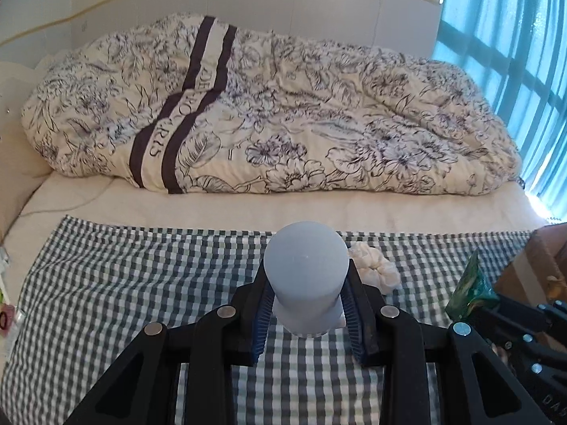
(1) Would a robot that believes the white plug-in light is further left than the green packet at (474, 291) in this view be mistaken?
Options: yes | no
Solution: no
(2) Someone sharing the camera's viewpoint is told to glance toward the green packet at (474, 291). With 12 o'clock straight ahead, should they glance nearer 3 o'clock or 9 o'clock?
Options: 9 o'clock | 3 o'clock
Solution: 3 o'clock
